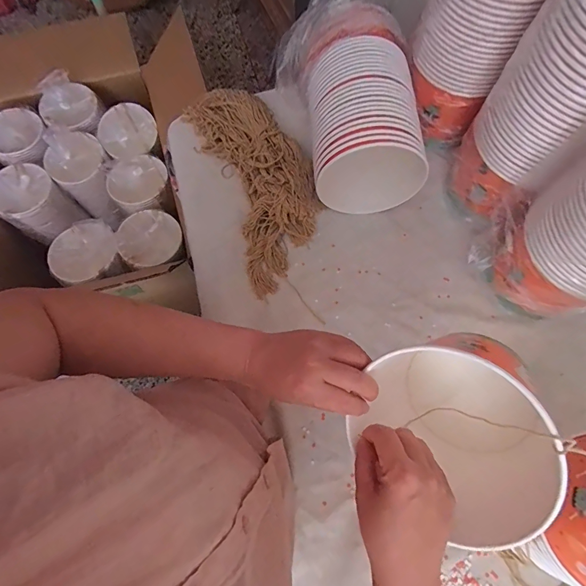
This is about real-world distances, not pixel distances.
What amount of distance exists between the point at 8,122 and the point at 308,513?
1.301 meters

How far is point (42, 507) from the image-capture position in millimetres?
162

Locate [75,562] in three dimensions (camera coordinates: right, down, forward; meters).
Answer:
(-0.099, 0.123, 0.164)

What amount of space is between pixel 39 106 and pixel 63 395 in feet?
4.044

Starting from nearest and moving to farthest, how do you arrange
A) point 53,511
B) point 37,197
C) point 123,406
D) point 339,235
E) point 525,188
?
point 53,511 < point 123,406 < point 525,188 < point 339,235 < point 37,197

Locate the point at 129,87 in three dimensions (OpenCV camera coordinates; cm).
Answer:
(-54.0, -67.9, 119.1)

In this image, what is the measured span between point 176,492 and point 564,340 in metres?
0.588

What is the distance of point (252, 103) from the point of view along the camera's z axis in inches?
24.03

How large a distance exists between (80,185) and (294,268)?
2.572 feet

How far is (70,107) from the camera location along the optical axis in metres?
1.078

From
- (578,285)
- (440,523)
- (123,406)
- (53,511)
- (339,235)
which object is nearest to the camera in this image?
(53,511)

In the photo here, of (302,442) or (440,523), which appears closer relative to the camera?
(440,523)

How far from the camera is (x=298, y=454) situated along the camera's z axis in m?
0.503

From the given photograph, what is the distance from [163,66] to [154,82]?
2.43 inches

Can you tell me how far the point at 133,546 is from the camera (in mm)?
187

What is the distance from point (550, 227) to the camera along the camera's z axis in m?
0.434

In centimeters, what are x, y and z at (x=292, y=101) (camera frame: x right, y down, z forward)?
(-0.2, -36.1, 68.0)

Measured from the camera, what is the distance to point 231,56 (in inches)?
71.30

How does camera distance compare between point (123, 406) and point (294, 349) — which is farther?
point (294, 349)

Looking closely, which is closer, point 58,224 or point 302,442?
point 302,442

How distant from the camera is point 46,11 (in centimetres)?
205.9

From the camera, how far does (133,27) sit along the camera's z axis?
1.708 metres

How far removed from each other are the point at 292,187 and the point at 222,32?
177.9 centimetres
